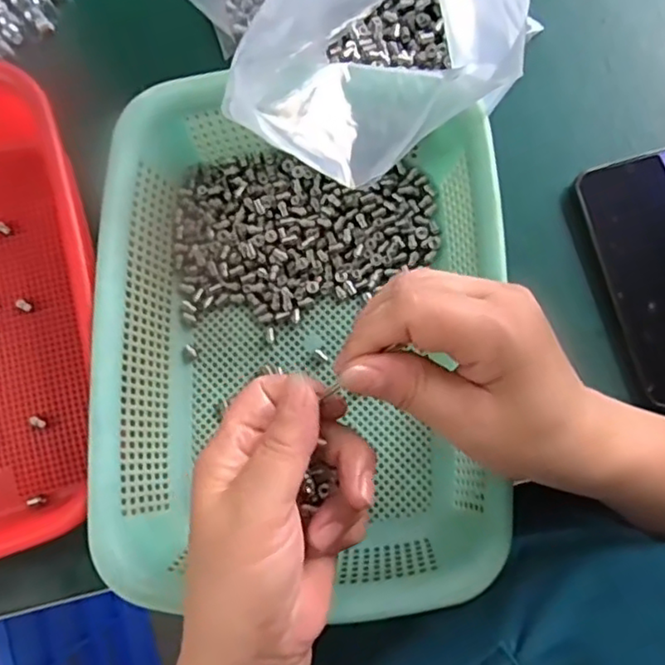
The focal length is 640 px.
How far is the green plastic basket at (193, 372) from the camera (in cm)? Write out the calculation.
Edges: (183, 77), (179, 615)
Real size ≈ 31.9 cm
Size in the image = √((183 - 179)² + (615 - 77)²) = 538 px
Depth = focal length · real size / size in the image = 640 · 31.9 / 538 = 37.9 cm
